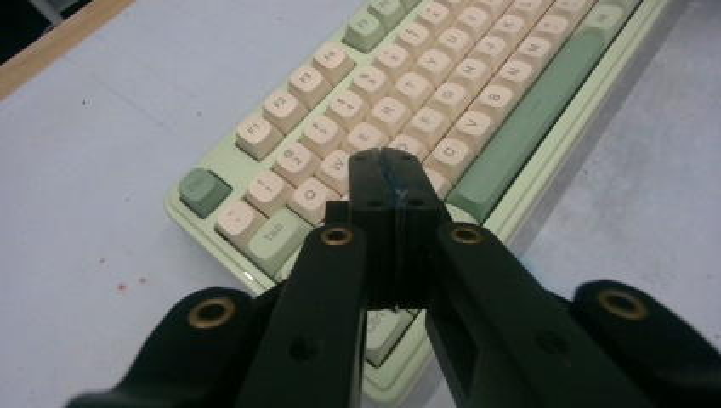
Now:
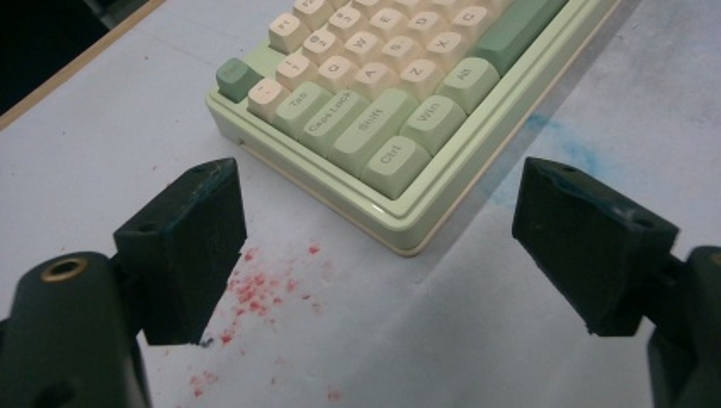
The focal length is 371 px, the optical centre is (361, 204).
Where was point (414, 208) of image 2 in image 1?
[395, 381]
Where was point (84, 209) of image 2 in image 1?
[15, 309]
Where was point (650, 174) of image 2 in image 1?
hidden
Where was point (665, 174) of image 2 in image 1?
hidden
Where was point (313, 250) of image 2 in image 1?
hidden
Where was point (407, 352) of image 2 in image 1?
out of view
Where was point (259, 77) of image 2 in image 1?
[227, 189]
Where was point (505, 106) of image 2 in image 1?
hidden
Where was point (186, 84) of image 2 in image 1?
[135, 149]
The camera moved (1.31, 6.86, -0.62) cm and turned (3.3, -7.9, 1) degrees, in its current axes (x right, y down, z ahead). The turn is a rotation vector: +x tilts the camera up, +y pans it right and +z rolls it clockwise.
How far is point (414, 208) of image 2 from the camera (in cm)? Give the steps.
In image 1: (395, 381)
Lens distortion: small
Without the rotation = (395, 381) rotated by (-3.3, 7.9, -1) degrees = (453, 412)
Shift in y = 412 − 208 = 204 px
Pixels from centre = 412 − 204 = 208 px
Depth = (focal length × move down − pixels from centre × move ahead) / shift = (371 × 6.86 − 208 × (-0.62)) / 204 = (2545.06 − (-128.96)) / 204 = 2674.02 / 204 = 13.1 cm
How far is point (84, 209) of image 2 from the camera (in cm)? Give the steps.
In image 1: (15, 309)
Lens distortion: small
Without the rotation = (15, 309) rotated by (-3.3, 7.9, -1) degrees = (97, 325)
Shift in y = 325 − 209 = 116 px
Pixels from centre = 325 − 204 = 121 px
Depth = (focal length × move down − pixels from centre × move ahead) / shift = (371 × 6.86 − 121 × (-0.62)) / 116 = (2545.06 − (-75.02)) / 116 = 2620.08 / 116 = 22.6 cm
